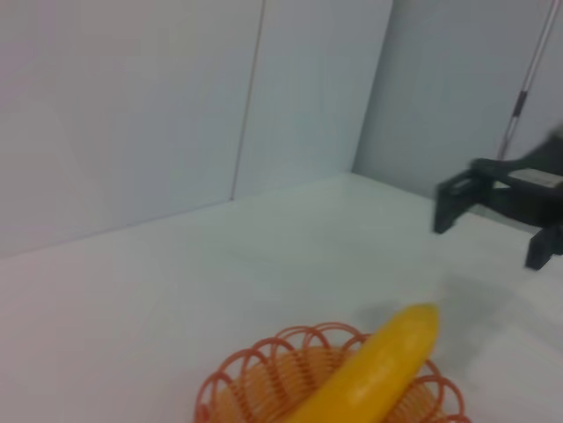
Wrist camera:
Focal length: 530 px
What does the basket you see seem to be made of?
Woven wicker or a similar material.
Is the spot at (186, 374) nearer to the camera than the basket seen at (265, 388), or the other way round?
The basket seen at (265, 388).
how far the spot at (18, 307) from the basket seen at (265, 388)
21.0 centimeters.
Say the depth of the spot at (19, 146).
43.9 centimeters.
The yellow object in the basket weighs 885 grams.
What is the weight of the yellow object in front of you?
The yellow object weighs 885 grams.
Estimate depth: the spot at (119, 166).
53.5 centimeters.
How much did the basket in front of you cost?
I can't tell its price.
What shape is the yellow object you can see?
It is long and rounded, like a thick cylinder with a blunt end.
